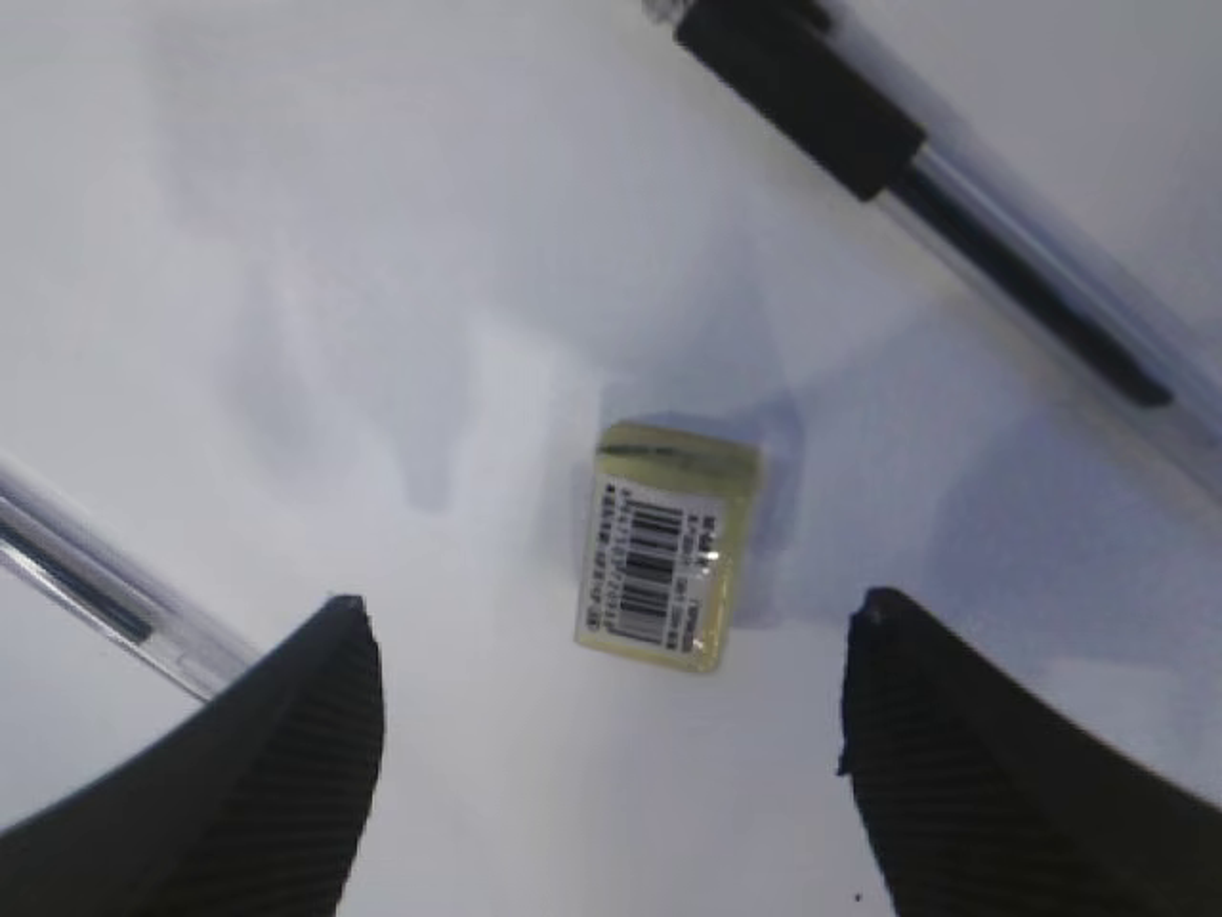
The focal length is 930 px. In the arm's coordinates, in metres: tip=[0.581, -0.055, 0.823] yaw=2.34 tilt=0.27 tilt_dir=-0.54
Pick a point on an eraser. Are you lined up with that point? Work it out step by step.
Eraser: at (667, 547)
Where the gripper would land: (626, 565)
Error right in the image ≈ 0.006 m
Error up in the image ≈ 0.003 m
Image right, in the arm's axes = (cos(yaw), sin(yaw)) = (cos(2.34), sin(2.34)) = (-0.696, 0.718)
Image up, in the arm's axes = (-sin(yaw), cos(yaw)) = (-0.718, -0.696)
Move = error right × image right + error up × image up = 0.006 × (-0.696, 0.718) + 0.003 × (-0.718, -0.696) = (-0.006, 0.002) m
Goal = tip + move = (0.581, -0.055) + (-0.006, 0.002) = (0.575, -0.053) m
Length of the move = √((-0.006)² + 0.002²) = 0.006 m
Lined up (within 0.02 m)? 0.006 < 0.02, so yes
